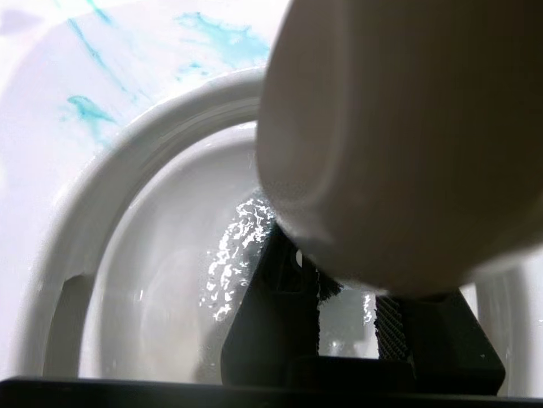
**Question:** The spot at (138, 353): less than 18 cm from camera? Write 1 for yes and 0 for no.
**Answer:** 0

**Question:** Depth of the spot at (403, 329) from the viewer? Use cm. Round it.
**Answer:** Roughly 8 cm

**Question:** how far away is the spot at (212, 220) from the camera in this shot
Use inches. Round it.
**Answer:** Roughly 13 in

